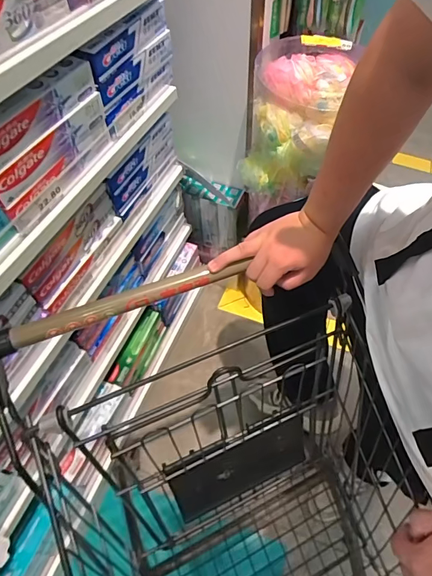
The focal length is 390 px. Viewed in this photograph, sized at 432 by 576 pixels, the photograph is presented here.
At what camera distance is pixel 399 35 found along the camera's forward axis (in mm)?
276

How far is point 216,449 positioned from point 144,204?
52.9 cm

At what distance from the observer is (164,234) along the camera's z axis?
109.3 cm

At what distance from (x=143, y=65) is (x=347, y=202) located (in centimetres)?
48.8

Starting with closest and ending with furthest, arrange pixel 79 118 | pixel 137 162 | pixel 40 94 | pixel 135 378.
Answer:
pixel 40 94 → pixel 79 118 → pixel 137 162 → pixel 135 378

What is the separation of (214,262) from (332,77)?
0.494 m

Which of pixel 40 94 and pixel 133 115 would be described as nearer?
pixel 40 94

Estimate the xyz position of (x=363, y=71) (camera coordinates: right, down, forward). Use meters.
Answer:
(0.143, -0.211, 0.335)

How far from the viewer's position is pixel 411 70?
0.297m

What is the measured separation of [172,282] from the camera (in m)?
0.529

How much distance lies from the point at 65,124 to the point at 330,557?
0.869 metres

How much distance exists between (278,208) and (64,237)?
0.394m

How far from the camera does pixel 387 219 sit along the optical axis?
0.530 metres

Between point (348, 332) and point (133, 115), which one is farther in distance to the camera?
point (133, 115)

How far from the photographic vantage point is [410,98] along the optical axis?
32.0 centimetres

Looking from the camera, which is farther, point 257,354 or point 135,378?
point 257,354

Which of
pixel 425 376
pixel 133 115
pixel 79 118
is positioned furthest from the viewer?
pixel 133 115

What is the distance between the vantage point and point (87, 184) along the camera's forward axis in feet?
2.293

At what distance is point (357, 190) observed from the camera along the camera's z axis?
17.35 inches

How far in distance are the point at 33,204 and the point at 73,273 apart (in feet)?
0.671

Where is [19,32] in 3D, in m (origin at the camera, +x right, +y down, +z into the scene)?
(-0.234, -0.308, 0.457)

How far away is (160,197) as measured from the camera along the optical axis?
3.193ft

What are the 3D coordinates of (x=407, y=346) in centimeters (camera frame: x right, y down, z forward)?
(20.1, 5.9, 40.3)
